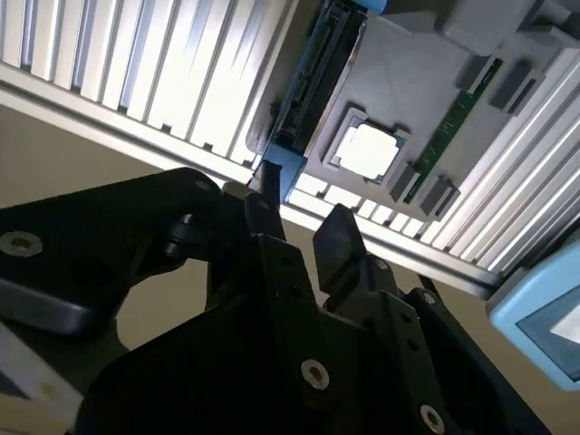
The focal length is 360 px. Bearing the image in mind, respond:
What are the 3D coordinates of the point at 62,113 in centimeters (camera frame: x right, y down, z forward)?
(-21.0, -9.5, 33.0)

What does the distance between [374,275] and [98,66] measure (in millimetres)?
314

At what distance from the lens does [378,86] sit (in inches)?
12.02

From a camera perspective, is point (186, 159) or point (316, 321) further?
point (186, 159)

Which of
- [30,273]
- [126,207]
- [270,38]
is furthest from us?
[270,38]

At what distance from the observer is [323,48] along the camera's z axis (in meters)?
0.156

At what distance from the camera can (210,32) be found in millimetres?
295

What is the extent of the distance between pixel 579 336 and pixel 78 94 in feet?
1.931

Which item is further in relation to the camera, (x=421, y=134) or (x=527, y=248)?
(x=527, y=248)

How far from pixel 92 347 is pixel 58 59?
0.334m

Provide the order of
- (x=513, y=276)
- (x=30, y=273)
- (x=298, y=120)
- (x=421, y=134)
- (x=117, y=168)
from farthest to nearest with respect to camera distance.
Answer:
1. (x=513, y=276)
2. (x=117, y=168)
3. (x=421, y=134)
4. (x=298, y=120)
5. (x=30, y=273)

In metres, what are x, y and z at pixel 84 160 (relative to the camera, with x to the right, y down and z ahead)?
(-0.203, -0.055, 0.355)

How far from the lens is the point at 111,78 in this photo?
316 mm

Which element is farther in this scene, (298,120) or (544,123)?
(544,123)

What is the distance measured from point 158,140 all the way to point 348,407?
1.065 feet

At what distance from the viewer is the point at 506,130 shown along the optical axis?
328 millimetres

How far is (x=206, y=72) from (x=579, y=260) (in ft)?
1.316

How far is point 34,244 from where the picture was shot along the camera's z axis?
0.066 m

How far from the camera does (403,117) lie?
1.043 feet

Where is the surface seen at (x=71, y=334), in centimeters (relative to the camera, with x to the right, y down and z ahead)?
(-3.8, 2.1, 6.2)

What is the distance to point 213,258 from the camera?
10.9 centimetres

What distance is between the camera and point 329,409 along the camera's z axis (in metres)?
0.062

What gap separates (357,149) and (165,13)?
0.197 metres
